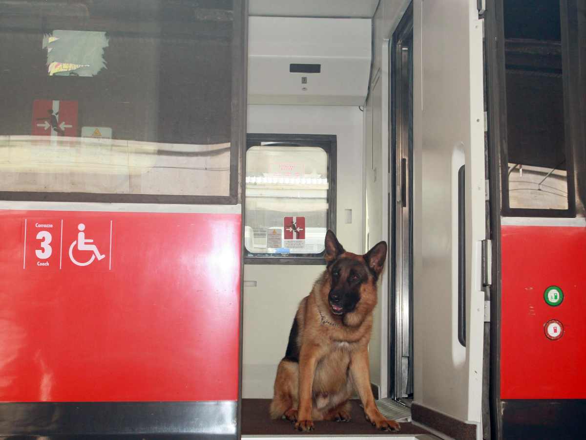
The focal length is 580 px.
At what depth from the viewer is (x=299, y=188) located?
4723 millimetres

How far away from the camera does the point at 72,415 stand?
2.10 metres

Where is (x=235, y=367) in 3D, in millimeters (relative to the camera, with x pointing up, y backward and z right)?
(-550, -2148, -215)

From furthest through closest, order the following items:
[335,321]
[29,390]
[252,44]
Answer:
[252,44] > [335,321] > [29,390]

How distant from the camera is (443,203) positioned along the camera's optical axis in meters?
2.71

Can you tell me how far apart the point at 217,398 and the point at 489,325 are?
1.09m

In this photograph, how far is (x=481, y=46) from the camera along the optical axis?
2.36 metres

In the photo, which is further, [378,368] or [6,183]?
[378,368]

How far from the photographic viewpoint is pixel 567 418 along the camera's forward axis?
221cm

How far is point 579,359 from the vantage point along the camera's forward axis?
2229mm

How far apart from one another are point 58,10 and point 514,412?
7.70 feet

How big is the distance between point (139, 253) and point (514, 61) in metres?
1.65

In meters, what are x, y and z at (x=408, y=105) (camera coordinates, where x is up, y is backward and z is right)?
(0.81, -4.06, 0.81)

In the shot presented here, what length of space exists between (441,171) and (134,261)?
1475 millimetres

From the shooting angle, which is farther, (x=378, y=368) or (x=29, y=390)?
(x=378, y=368)

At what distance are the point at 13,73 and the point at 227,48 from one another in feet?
2.68

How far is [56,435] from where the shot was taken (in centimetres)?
208

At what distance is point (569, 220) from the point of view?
7.47 feet

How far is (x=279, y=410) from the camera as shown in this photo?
3529 millimetres

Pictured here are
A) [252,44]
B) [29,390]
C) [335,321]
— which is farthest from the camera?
[252,44]

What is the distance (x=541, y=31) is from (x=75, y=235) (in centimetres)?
200

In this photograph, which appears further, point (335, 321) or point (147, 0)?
point (335, 321)

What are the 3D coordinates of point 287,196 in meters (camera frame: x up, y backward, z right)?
(0.19, -4.70, -0.04)
